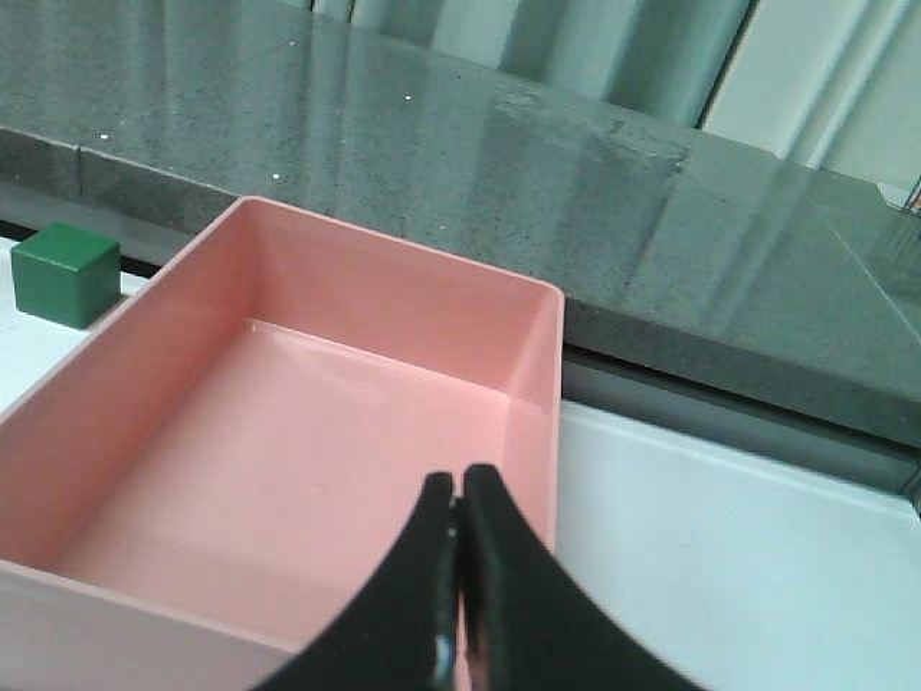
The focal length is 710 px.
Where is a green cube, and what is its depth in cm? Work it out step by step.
Location: (65, 267)
Endpoints: (65, 225), (65, 324)
Apparent size = 324 - 225 = 99 px
True size ≈ 7.2 cm
Distance from the camera = focal length * true size / apparent size = 710 * 7.2 / 99 = 51.6 cm
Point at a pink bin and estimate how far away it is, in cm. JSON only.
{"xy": [212, 471], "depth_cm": 42.1}
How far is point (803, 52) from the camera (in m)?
1.01
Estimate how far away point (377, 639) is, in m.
0.07
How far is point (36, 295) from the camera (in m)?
0.49
